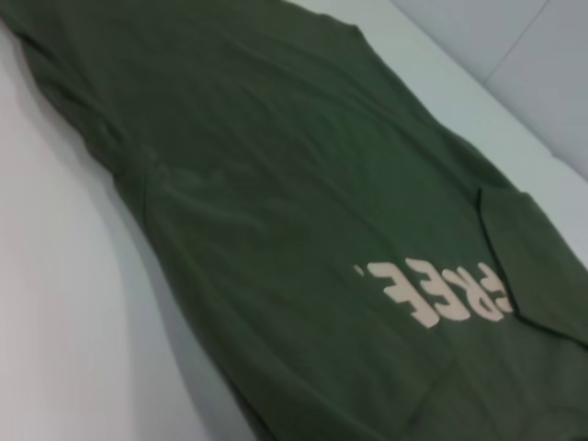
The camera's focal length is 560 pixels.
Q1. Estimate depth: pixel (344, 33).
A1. 78.7cm.

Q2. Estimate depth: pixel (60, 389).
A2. 20.7cm.

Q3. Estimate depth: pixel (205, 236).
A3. 30.6cm.

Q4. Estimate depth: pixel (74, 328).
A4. 23.0cm.

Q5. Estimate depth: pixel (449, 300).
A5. 39.5cm.

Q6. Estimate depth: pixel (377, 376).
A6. 29.3cm.

